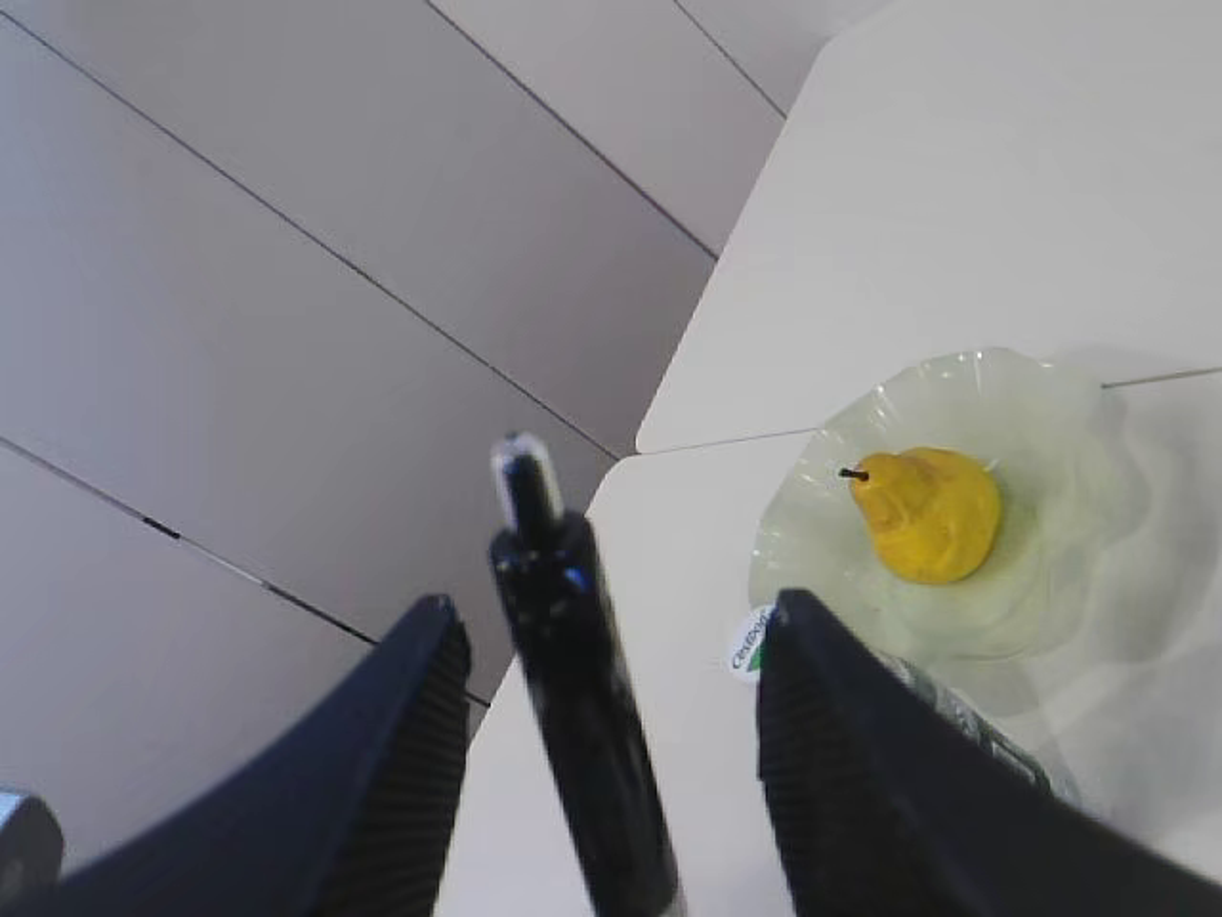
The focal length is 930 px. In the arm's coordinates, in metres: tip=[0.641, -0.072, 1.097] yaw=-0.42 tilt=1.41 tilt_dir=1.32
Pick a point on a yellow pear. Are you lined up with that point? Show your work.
Yellow pear: pixel (927, 501)
Going straight down, the gripper lands: below the picture
Gap right in the picture ≈ -0.043 m
Gap up in the picture ≈ 0.276 m
Picture right, in the arm's axes = (cos(yaw), sin(yaw)) = (cos(-0.42), sin(-0.42)) = (0.913, -0.408)
Picture up, in the arm's axes = (-sin(yaw), cos(yaw)) = (0.408, 0.913)
Move = gap right * picture right + gap up * picture up = -0.043 * (0.913, -0.408) + 0.276 * (0.408, 0.913) = (0.073, 0.270) m
Goal = tip + move = (0.641, -0.072) + (0.073, 0.270) = (0.714, 0.198) m
Distance to move = sqrt(0.073^2 + 0.270^2) = 0.280 m
Lined up (within 0.02 m)? 0.280 >= 0.02, so no
